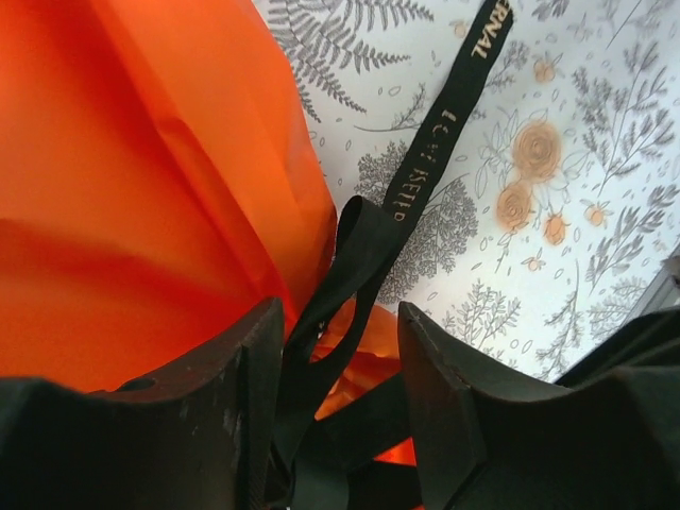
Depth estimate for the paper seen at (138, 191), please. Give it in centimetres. About 15.0cm
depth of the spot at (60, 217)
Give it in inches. About 5.2in
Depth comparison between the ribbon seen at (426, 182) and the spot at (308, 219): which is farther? The ribbon seen at (426, 182)
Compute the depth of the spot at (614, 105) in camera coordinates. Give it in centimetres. About 29.4cm
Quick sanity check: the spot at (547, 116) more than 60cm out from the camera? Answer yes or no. No
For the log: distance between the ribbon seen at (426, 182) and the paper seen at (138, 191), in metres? About 0.160m
